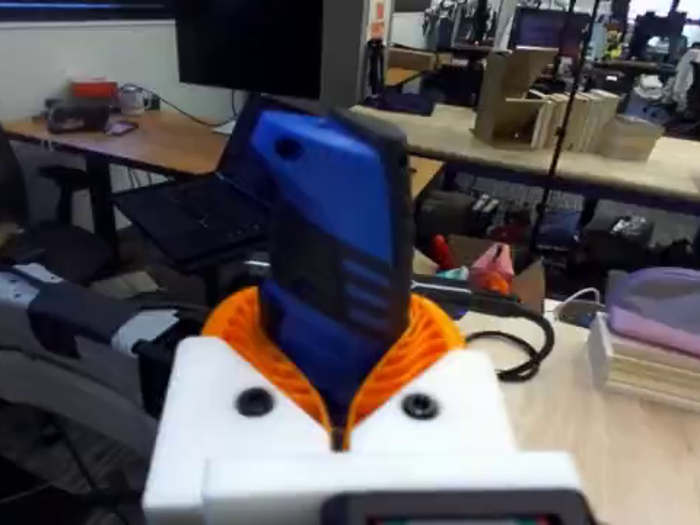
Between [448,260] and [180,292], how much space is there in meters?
1.538

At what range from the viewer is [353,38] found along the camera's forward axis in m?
2.822

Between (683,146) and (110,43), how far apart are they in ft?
8.207

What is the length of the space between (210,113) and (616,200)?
1.894 m

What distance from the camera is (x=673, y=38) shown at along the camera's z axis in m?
4.810

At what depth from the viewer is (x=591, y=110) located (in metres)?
2.059

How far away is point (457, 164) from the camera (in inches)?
75.78

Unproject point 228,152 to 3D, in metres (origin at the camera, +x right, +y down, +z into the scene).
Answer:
(-0.263, -0.237, 1.134)

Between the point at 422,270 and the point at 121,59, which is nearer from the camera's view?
the point at 422,270

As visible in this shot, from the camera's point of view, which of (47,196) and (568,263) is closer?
(47,196)

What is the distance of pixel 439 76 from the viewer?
3798 mm

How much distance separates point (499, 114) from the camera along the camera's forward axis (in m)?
2.068

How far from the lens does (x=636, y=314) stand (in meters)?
0.714

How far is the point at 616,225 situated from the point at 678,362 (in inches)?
73.48

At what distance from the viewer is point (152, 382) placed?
0.367 m

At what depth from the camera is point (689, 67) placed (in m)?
4.703

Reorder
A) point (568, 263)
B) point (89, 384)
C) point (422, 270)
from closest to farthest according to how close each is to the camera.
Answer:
point (89, 384), point (422, 270), point (568, 263)

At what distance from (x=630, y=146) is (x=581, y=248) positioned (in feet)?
1.507

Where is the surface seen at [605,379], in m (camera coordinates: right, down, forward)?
(0.332, 0.153, 0.711)

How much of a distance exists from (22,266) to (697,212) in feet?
6.650

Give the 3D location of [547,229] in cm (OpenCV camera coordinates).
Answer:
(93.7, -15.7, 258.0)

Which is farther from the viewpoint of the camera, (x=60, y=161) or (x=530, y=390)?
(x=60, y=161)

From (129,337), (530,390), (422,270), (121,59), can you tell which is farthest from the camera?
(121,59)
